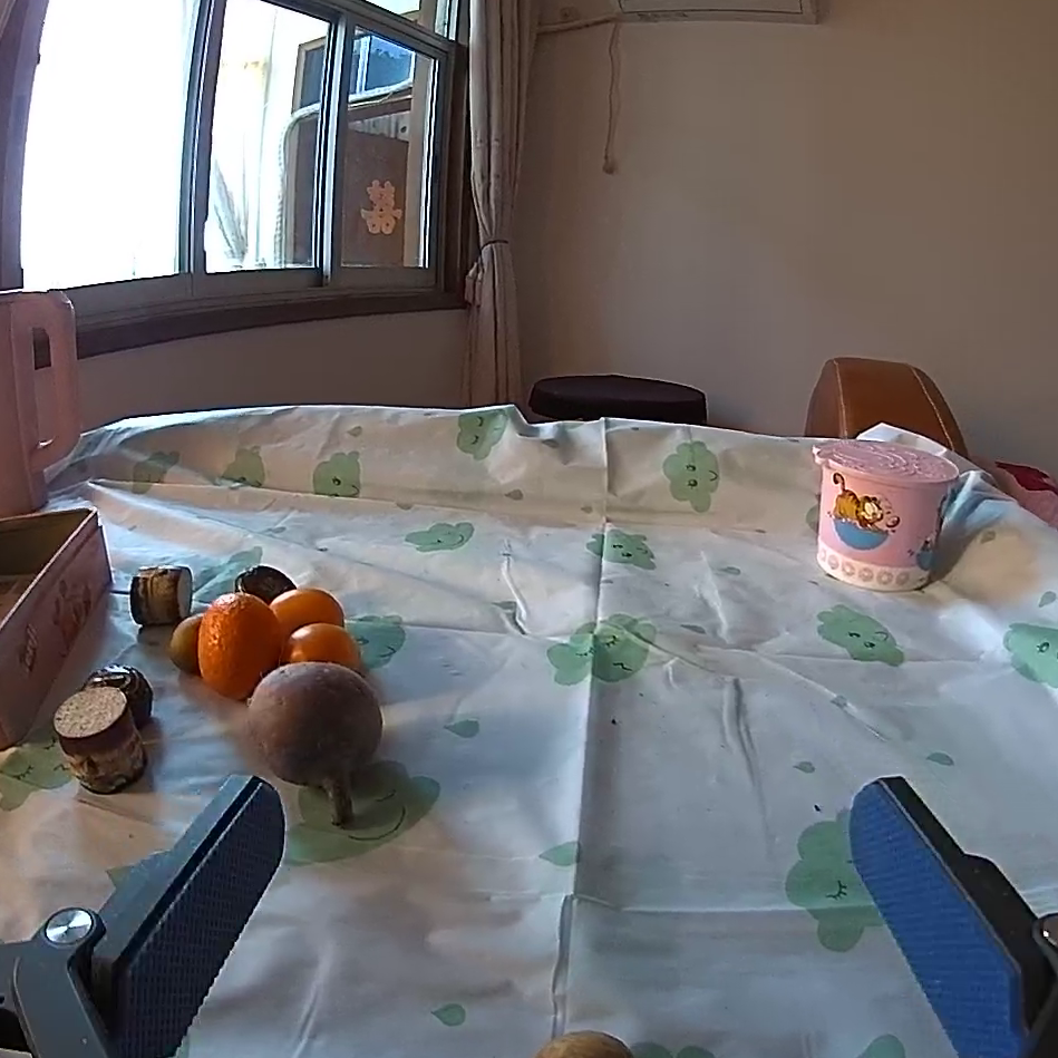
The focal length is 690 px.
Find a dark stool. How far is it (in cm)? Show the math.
Position in the image: (598, 395)
Edge pixels: (530, 394), (706, 401)
Size in pixels = sqrt((706 - 530)^2 + (401 - 394)^2) = 176 px
True size ≈ 57.9 cm
Distance from the camera = focal length * true size / size in pixels = 690 * 57.9 / 176 = 227.0 cm
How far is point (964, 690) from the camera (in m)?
0.305
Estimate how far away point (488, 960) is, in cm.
17.2
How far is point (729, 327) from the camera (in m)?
2.397
